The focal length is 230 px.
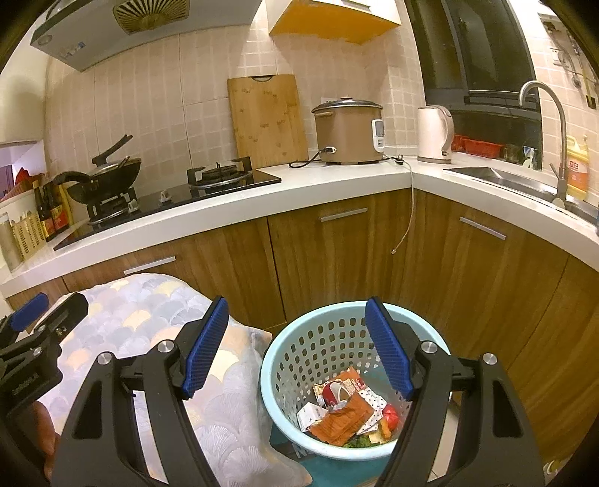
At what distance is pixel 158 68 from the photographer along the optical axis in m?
0.659

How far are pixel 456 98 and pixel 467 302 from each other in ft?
3.366

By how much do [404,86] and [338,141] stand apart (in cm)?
63.6

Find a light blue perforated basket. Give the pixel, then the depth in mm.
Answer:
(285,360), 329 mm

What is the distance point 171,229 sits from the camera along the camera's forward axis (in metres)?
0.436

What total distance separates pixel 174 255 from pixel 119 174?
364 mm

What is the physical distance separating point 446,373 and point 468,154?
46.53 inches

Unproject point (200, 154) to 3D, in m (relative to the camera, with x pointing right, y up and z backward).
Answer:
(-0.433, 0.396, -0.900)

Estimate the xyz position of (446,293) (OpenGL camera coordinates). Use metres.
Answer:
(0.453, -0.152, -0.588)

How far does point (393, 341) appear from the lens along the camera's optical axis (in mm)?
79

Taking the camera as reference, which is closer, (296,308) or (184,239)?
(184,239)

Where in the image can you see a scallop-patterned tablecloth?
(150,318)

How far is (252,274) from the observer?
56.5cm

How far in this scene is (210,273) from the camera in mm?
520

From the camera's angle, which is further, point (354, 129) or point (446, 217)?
point (354, 129)

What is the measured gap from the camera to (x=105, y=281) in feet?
1.358

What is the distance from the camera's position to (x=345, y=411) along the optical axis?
11.93 inches

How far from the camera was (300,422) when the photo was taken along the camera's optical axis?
12.08 inches

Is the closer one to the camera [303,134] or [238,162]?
[238,162]
